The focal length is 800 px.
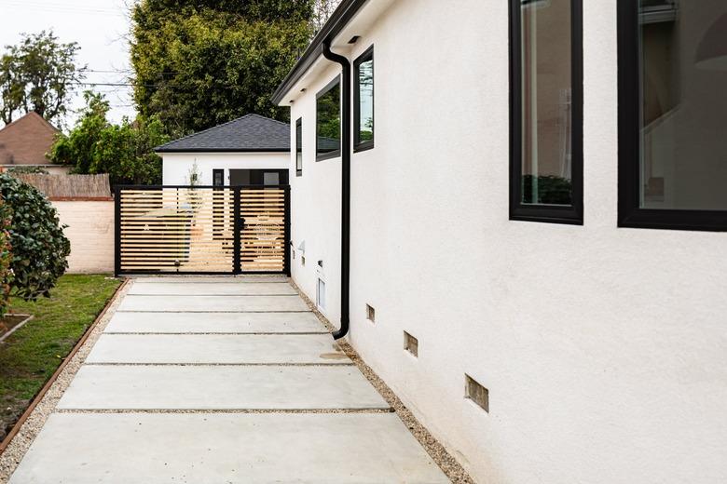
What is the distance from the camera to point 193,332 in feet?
32.2

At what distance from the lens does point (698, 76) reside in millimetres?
2637

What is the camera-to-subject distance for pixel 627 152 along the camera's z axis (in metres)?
2.96

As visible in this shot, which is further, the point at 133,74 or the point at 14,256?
the point at 133,74

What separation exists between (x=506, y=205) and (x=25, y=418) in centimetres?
401

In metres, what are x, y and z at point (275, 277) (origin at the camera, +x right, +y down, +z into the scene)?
(-1.81, 0.74, 16.38)

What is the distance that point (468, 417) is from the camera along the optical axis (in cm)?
477

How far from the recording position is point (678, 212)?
8.77 feet

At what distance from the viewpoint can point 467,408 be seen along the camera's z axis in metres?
4.79

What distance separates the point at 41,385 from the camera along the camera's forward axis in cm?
697

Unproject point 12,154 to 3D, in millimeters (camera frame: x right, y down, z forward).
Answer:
(-19053, -4782, 43188)

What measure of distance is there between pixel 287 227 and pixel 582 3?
44.7 feet

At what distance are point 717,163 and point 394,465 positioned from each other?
3.12m

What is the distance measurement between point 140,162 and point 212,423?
27.0 meters

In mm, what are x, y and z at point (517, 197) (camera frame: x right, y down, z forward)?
(783, -225, 4039)

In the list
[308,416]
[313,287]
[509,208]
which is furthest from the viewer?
[313,287]

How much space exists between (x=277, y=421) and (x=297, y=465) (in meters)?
1.04

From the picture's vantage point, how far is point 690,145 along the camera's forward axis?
2.67 meters

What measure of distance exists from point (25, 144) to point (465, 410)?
43769 millimetres

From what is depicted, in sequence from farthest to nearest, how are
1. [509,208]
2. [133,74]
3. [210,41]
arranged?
[133,74], [210,41], [509,208]

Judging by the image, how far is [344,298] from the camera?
30.3 ft

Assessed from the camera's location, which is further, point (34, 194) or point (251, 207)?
point (251, 207)
